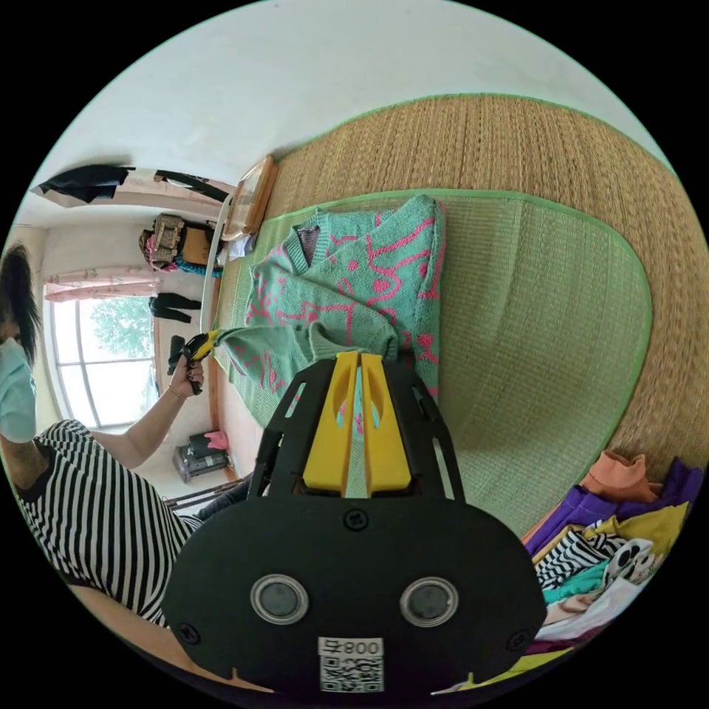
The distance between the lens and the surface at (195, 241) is 5.4 ft.
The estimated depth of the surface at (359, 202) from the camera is 1.1 ft.
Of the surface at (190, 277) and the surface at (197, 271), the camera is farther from the surface at (190, 277).
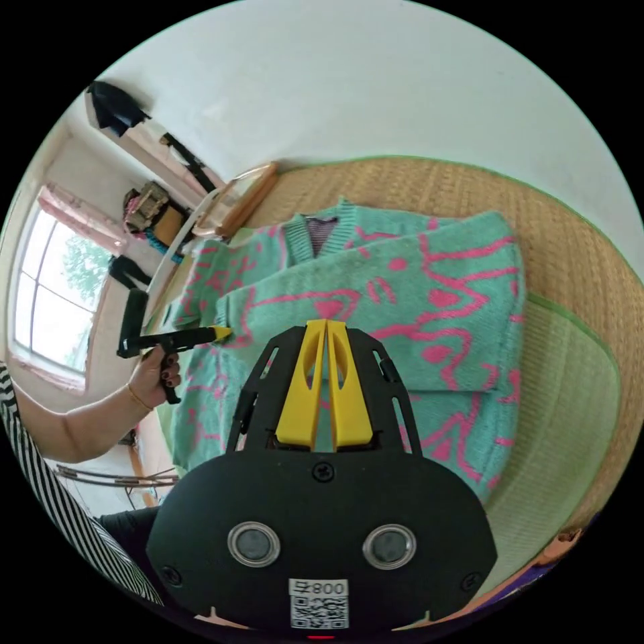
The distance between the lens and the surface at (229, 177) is 2.3 ft.
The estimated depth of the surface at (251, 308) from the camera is 1.1 ft.
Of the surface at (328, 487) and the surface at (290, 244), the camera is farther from the surface at (290, 244).
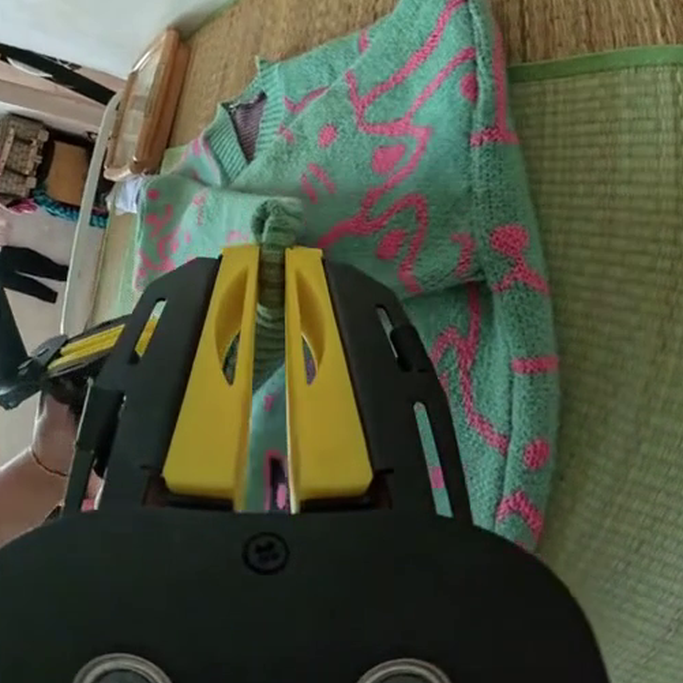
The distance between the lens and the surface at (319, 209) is 1.0 ft.
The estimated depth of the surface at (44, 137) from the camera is 5.2 ft.
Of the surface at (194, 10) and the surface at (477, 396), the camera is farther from the surface at (194, 10).
